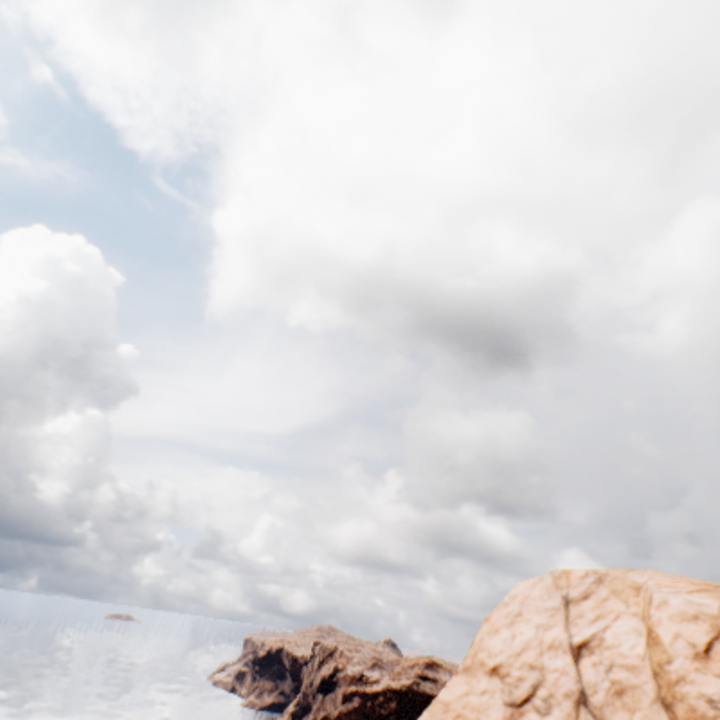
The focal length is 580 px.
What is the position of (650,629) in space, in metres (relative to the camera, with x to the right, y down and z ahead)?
(18.15, 17.41, 38.25)

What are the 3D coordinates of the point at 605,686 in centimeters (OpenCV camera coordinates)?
(1604, 2208, 3974)

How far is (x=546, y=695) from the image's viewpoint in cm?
4264

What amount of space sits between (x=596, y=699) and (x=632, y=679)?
3.31 m

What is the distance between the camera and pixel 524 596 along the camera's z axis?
167 feet

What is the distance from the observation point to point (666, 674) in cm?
3553

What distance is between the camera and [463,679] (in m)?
48.7

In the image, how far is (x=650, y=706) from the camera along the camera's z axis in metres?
35.7

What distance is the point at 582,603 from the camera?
153 feet

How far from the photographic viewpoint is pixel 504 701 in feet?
147

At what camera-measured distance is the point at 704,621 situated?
35214 mm

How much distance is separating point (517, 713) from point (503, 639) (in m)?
6.02

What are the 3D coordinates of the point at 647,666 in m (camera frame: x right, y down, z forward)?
(17.73, 19.59, 37.77)

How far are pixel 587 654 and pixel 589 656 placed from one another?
19 cm

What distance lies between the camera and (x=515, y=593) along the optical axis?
171 feet
